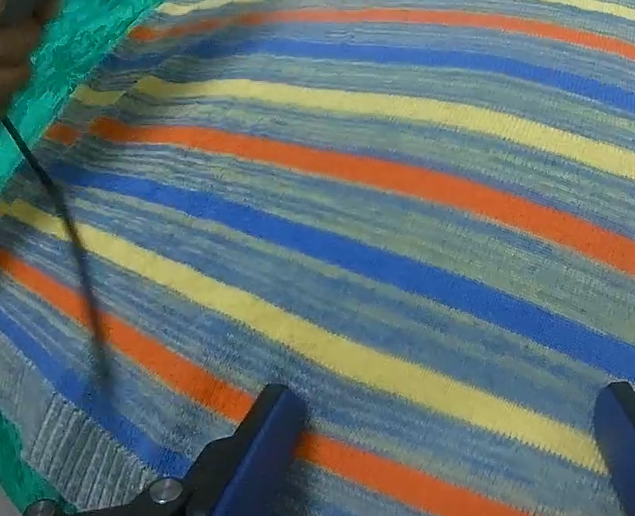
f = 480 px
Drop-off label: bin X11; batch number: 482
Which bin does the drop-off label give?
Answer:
Bin X11
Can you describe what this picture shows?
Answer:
A knit fabric item with orange, blue, yellow and grey-blue stripes lies spread over a green surface, with dark gripper fingers at the bottom and right and a dark cord hanging at the left.
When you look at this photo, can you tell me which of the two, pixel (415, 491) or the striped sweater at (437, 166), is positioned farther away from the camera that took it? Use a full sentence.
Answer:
Checking pixel (415, 491) against the striped sweater at (437, 166), the farther from the camera turns out to be the striped sweater at (437, 166).
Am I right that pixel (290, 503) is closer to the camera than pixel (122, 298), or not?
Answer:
Yes.
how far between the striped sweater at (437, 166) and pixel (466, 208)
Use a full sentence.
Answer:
The vector from the striped sweater at (437, 166) to pixel (466, 208) has a length of 1.7 cm.
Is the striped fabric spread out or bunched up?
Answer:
It is spread out mostly flat.
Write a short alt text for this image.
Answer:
Gripper fingers over a colorful striped knit laid on a green surface.
